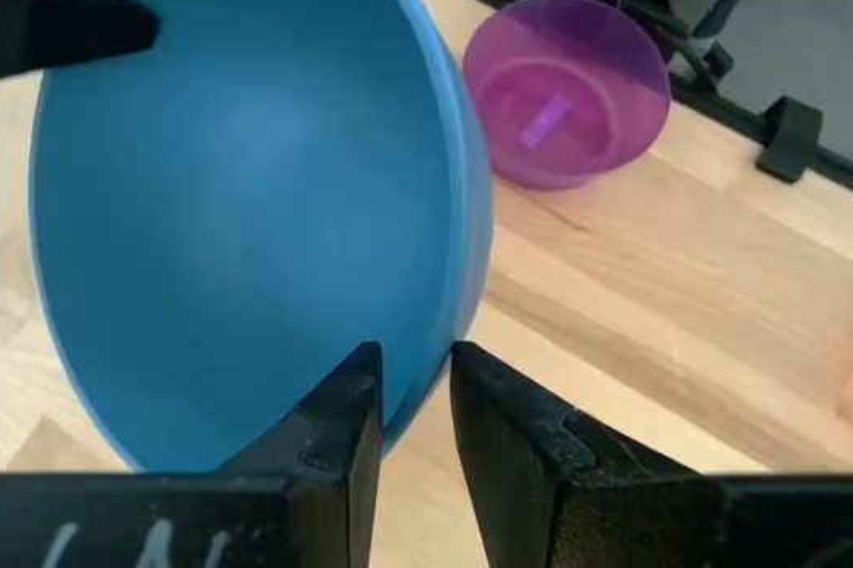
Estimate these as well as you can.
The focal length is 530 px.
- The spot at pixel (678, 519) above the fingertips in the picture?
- No.
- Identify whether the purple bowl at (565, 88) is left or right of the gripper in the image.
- Right.
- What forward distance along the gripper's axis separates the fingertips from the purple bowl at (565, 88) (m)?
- Around 0.268 meters.
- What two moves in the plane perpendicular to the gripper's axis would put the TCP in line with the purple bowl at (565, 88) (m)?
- Right 0.113 meters, up 0.056 meters.
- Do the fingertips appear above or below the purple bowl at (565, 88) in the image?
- Below.
